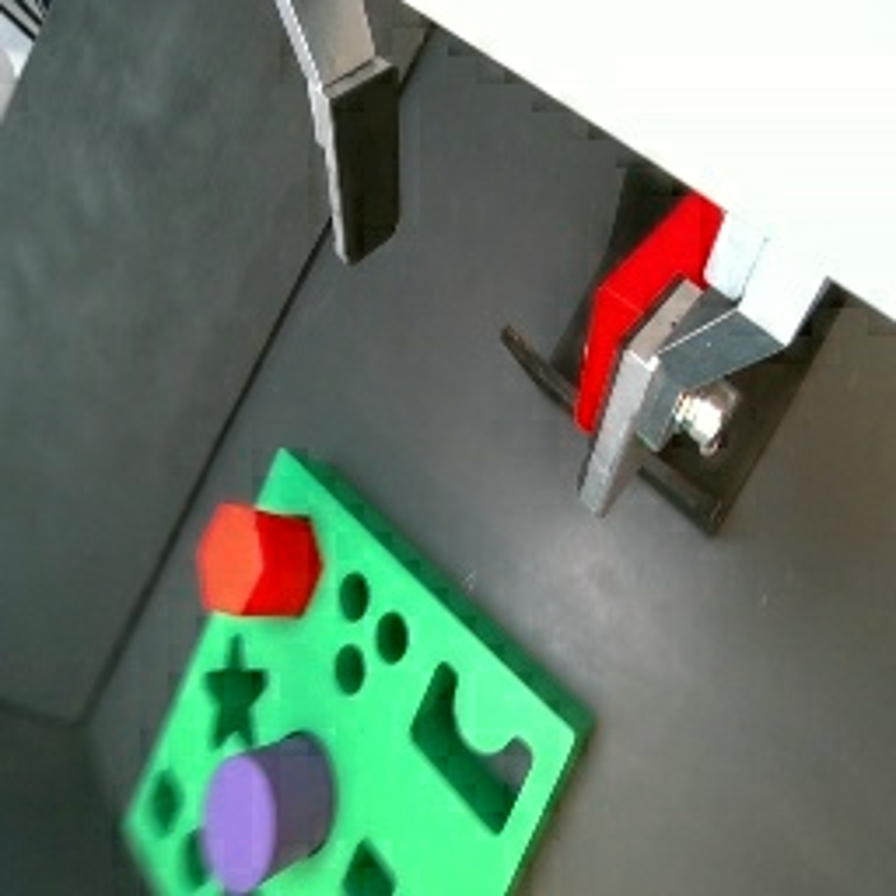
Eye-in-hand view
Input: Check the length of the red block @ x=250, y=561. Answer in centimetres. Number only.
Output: 7.0
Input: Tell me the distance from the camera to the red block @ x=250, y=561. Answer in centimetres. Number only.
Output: 30.0
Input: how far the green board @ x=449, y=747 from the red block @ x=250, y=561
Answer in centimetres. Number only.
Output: 13.8
